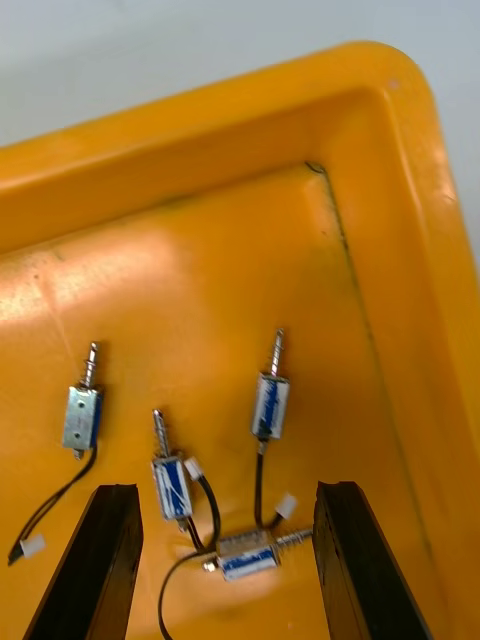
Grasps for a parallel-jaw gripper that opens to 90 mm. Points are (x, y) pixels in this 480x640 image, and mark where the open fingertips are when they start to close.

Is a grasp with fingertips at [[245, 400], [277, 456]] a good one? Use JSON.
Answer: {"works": false, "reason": "finger_hits_object"}

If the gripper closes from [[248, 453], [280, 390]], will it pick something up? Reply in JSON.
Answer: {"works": false, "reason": "too_narrow"}

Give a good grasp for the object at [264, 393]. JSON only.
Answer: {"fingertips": [[229, 411], [299, 421]]}

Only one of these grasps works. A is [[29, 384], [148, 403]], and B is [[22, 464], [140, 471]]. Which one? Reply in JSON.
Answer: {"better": "A", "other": "slips"}

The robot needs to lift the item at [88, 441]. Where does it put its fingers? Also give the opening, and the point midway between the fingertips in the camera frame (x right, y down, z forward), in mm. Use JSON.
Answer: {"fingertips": [[51, 397], [124, 408]], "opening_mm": 38, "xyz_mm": [-74, 48, 204]}

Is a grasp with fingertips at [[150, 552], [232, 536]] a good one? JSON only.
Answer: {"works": false, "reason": "misses"}

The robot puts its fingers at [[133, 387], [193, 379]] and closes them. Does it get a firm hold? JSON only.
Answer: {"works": false, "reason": "misses"}

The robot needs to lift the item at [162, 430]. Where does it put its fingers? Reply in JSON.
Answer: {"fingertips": [[135, 463], [208, 450]]}

